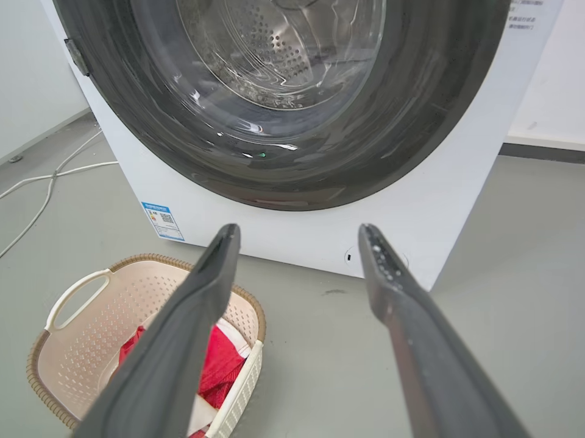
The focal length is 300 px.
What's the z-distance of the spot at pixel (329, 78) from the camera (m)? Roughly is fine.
0.37 meters.
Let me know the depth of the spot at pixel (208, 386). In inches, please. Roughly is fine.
Roughly 18 inches.
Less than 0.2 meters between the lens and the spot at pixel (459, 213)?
No
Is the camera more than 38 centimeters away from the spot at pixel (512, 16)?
No
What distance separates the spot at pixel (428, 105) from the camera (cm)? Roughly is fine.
It's about 29 centimeters away.
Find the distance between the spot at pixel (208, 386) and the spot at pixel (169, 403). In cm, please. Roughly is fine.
Approximately 46 centimeters.
